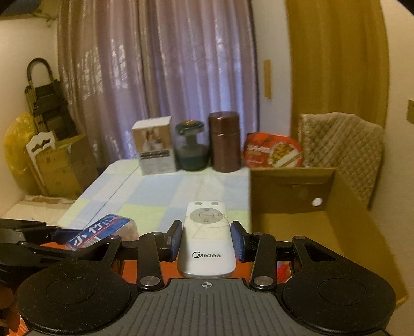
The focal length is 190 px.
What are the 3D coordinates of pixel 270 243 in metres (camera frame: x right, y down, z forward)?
(0.030, 0.030, 0.083)

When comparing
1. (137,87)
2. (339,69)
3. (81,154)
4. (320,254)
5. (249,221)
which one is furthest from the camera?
(137,87)

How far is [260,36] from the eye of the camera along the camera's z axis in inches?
37.29

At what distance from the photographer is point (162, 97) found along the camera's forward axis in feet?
4.673

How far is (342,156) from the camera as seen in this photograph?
0.615 metres

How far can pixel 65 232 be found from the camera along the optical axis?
6.78 inches

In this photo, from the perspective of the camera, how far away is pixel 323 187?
0.397m

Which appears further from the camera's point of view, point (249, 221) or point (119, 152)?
point (119, 152)

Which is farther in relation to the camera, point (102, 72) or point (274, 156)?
point (102, 72)

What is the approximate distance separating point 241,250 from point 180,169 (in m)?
0.624

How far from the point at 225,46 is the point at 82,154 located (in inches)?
50.10

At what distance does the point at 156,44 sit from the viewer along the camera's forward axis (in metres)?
1.198

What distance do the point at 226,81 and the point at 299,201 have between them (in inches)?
45.74

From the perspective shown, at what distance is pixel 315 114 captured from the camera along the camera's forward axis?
614 mm

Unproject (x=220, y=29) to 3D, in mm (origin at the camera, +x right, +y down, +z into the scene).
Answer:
(107, -1079, 1096)

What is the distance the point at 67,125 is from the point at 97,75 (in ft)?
2.068

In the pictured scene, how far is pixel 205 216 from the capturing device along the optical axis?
0.149 meters
